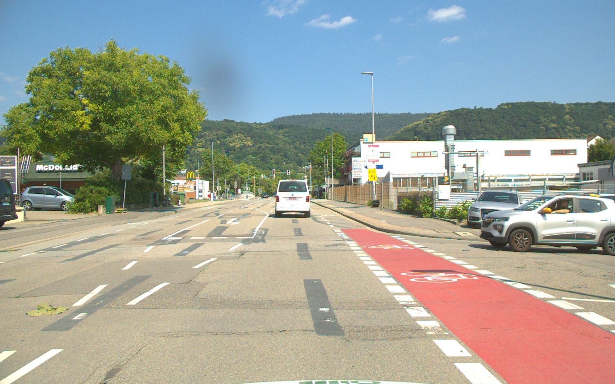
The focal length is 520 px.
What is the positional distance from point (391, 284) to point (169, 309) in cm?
339

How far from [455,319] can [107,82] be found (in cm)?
3154

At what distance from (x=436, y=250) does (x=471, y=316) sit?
684cm

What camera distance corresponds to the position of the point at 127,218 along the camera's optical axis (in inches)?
1250

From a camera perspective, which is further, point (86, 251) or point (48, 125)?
point (48, 125)

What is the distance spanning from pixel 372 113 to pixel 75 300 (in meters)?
31.5

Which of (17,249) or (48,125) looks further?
(48,125)

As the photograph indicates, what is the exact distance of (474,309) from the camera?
6557 millimetres

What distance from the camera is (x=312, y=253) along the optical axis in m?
12.2

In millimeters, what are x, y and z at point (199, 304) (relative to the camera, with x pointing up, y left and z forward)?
(-1463, 1496, 6849)

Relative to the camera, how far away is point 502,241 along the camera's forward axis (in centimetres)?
1333

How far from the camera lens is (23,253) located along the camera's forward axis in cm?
1464

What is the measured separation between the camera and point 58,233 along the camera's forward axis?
20799 millimetres

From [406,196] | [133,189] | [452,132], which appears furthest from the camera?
[452,132]

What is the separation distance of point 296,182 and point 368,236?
35.1ft

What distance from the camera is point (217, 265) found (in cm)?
1030

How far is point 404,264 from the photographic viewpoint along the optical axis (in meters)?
10.3

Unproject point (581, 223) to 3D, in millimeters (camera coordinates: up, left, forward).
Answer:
(-844, -6817, 13086)

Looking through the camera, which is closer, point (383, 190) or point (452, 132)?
point (383, 190)

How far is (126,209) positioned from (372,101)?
1845cm

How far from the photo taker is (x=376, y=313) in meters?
6.25

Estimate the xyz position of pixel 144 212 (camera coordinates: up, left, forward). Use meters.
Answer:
(-1.58, 11.58, 35.75)

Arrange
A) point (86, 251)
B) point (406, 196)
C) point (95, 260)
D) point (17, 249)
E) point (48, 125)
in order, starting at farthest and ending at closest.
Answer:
point (48, 125) → point (406, 196) → point (17, 249) → point (86, 251) → point (95, 260)
